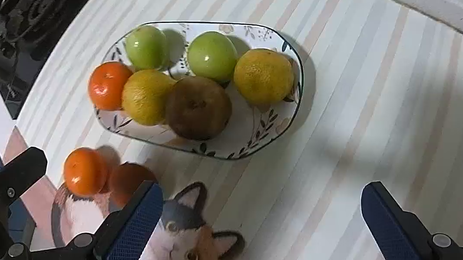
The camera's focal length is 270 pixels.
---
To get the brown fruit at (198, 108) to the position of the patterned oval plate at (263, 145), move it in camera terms 2.3 inches to the right, 1.4 inches down and 0.6 inches forward.
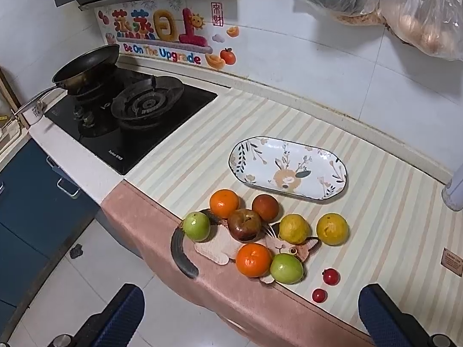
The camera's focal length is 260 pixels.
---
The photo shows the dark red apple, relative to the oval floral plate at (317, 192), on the left.
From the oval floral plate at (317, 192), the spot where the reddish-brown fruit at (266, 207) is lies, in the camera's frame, 4.7 inches to the left, 1.3 inches down and 2.4 inches back.
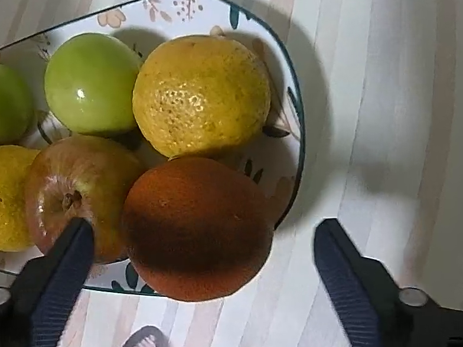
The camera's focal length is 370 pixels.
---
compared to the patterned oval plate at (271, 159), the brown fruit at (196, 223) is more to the left in this shot.
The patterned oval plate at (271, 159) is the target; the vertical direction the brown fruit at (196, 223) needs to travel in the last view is up.
